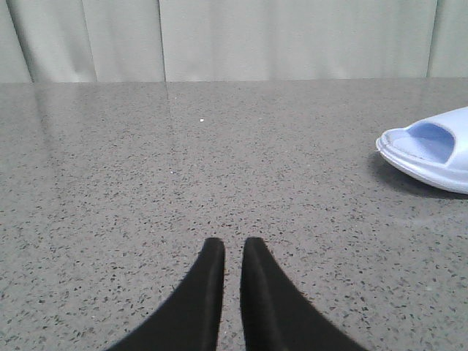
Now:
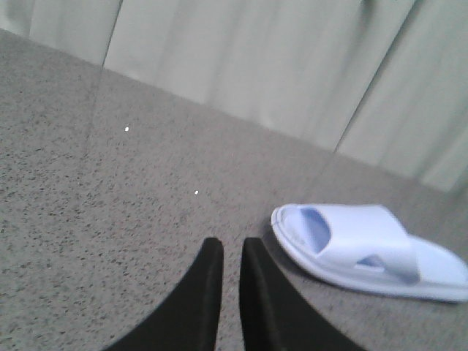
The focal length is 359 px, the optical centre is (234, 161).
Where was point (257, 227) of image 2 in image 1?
[363, 164]
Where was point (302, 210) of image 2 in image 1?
[410, 131]
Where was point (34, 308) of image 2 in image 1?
[161, 279]
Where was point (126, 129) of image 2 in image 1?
[201, 120]
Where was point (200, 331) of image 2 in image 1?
on the gripper
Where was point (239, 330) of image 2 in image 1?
[380, 258]
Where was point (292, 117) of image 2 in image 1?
[364, 57]
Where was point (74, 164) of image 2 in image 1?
[163, 159]
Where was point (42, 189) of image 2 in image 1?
[141, 185]
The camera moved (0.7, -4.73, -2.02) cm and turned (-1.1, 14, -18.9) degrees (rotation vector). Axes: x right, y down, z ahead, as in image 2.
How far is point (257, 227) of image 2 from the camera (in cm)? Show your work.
In image 1: (363, 164)
Lens distortion: small
With the camera's turn undone = (363, 164) rotated by (1.1, -14, 18.9) degrees = (265, 183)
Shift in y = 183 - 227 = -44 px
Pixels from centre = 183 - 161 = 22 px
Depth = (focal length * move down - pixels from centre * move ahead) / shift = (359 * (-4.73) - 22 * (-2.02)) / (-44) = (-1698.07 - (-44.44)) / (-44) = -1653.63 / (-44) = 37.6 cm
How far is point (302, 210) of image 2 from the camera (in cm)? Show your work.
In image 1: (410, 131)
Lens distortion: small
With the camera's turn undone = (410, 131) rotated by (1.1, -14, 18.9) degrees = (314, 167)
Shift in y = 167 - 210 = -43 px
Pixels from centre = 167 - 161 = 6 px
Depth = (focal length * move down - pixels from centre * move ahead) / shift = (359 * (-4.73) - 6 * (-2.02)) / (-43) = (-1698.07 - (-12.12)) / (-43) = -1685.95 / (-43) = 39.2 cm
